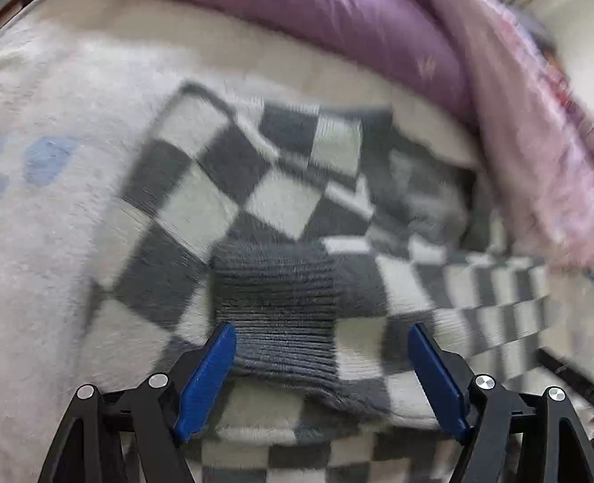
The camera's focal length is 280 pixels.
Operator: If you measured from the camera, would the point at (424, 46) or the point at (296, 182) be closer?
Robot: point at (296, 182)
Operator: Given the point at (115, 177) and the point at (288, 58), return the one closer to the camera.
Robot: point at (115, 177)
Operator: In the actual world, the point at (424, 46) is how far from the point at (131, 371), in cm?
Robot: 44.9
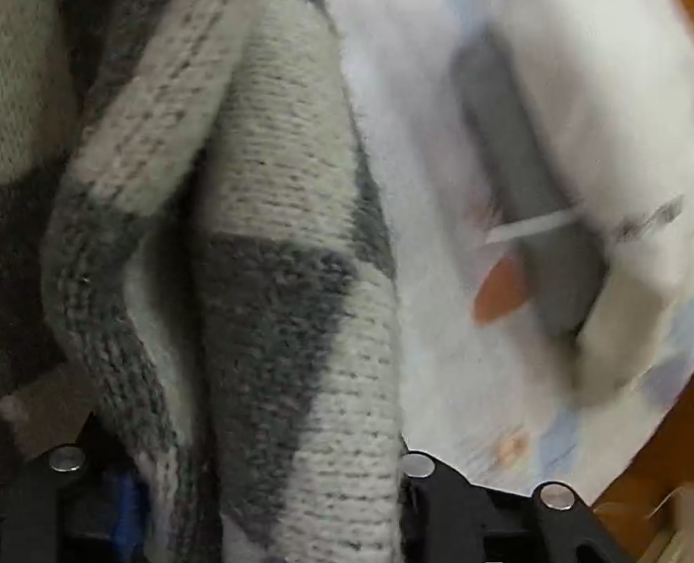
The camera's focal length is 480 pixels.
Operator: If you measured from the camera, would the point at (497, 304) or the point at (626, 427) be closer?
Robot: point at (497, 304)
Operator: Given the point at (631, 100) and the point at (473, 124), return the one closer to the camera.
Robot: point at (631, 100)
Operator: In the actual world, the point at (473, 124) is how far from the point at (631, 100), in cm?
Robot: 13.0
